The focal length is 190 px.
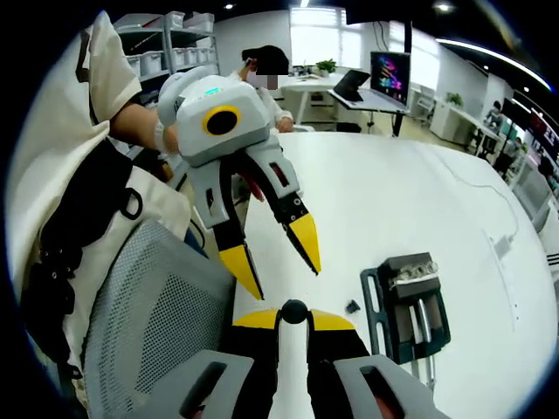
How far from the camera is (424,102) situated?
256.8cm

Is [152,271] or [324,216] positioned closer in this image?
[152,271]

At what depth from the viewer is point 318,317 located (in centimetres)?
9.5

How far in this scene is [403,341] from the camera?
16.1cm

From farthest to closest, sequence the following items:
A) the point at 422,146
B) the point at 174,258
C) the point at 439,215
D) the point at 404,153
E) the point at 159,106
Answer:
the point at 422,146
the point at 404,153
the point at 439,215
the point at 174,258
the point at 159,106

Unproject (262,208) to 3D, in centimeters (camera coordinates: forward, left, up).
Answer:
(35.1, 5.2, 2.7)

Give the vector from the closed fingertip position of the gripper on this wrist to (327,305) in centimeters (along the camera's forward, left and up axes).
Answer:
(10.2, -4.6, -5.0)

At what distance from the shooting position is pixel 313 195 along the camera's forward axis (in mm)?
365

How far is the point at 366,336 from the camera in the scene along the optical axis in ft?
0.64

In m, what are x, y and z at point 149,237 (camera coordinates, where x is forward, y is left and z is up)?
(0.159, 0.152, -0.017)

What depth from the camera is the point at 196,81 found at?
0.10 m

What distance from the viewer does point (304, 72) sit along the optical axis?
2.41m

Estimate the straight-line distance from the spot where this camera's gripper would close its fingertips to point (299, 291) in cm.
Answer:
12.3

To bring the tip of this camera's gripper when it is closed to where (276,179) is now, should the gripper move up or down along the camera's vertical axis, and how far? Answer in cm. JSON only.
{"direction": "up", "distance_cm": 9.6}

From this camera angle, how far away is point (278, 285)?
0.820ft

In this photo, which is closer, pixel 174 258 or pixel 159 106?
pixel 159 106

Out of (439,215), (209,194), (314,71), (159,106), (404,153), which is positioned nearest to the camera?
(159,106)

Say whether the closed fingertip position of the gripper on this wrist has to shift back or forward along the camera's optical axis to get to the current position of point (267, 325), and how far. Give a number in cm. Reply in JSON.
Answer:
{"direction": "back", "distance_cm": 4.4}

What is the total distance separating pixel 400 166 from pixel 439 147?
389 millimetres

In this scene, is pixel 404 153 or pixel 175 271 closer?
pixel 175 271

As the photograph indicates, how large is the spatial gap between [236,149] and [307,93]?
2012 millimetres

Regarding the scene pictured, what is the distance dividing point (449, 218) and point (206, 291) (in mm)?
500

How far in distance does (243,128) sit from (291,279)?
206 mm

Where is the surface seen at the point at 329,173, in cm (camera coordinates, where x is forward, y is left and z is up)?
(41.4, -9.3, 11.4)

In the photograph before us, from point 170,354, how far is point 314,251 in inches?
8.20

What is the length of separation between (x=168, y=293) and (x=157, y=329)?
4.7cm

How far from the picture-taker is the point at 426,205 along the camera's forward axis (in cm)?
33.7
